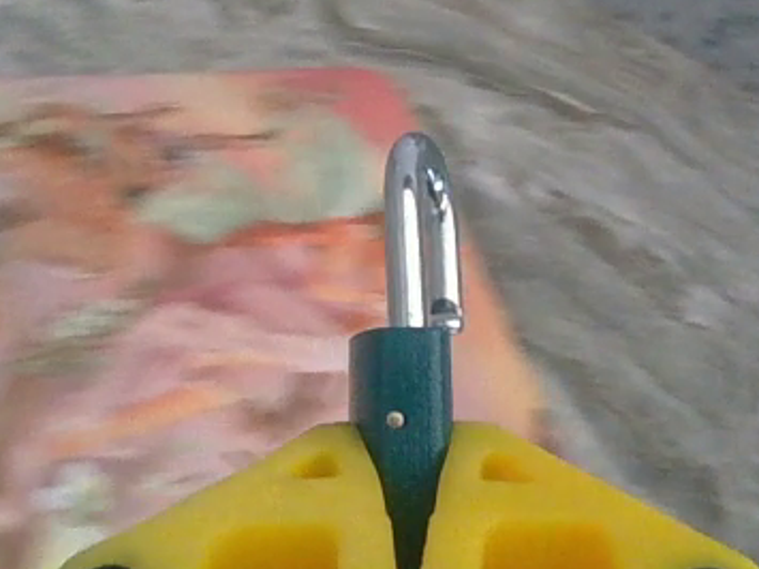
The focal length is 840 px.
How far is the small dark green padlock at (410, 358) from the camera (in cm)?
8.6
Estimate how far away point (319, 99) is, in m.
0.283
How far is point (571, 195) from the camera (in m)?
0.494
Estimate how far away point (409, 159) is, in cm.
9.4
